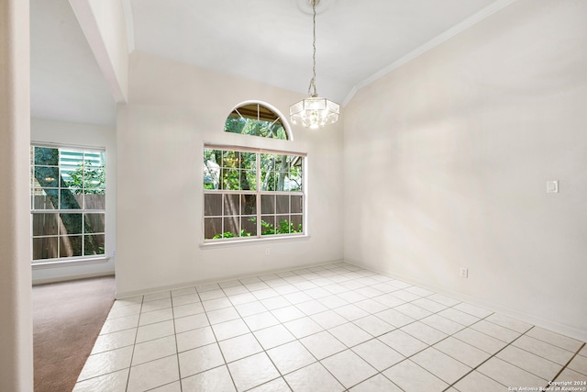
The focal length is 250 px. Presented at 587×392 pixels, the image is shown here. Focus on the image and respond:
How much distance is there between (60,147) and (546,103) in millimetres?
6555

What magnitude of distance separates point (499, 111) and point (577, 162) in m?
0.84

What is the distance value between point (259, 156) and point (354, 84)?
2.20 meters

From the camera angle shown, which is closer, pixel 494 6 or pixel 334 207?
pixel 494 6

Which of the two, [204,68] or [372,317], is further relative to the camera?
[204,68]

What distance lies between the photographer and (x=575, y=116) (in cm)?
224

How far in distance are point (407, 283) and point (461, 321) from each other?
1112mm

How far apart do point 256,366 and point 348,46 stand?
385 centimetres

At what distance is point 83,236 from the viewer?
432cm

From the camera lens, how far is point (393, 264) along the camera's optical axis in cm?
391

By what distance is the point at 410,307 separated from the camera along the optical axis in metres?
2.91

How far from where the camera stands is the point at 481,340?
7.33ft

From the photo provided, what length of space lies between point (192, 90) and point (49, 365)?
3.32m

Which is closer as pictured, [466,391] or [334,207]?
[466,391]

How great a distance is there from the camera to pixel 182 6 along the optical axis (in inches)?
107

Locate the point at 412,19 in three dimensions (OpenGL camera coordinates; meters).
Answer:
(1.41, 2.09, -2.96)

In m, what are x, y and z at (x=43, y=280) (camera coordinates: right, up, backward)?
(-3.86, -1.30, -3.86)

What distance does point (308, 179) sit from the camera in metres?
4.56

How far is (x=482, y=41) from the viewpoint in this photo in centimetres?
285

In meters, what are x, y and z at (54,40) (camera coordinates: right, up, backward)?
(-2.36, 1.53, -2.47)

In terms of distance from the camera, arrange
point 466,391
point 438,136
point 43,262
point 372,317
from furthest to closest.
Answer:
point 43,262 > point 438,136 > point 372,317 > point 466,391

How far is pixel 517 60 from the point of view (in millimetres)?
2582

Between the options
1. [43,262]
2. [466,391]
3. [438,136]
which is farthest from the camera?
[43,262]
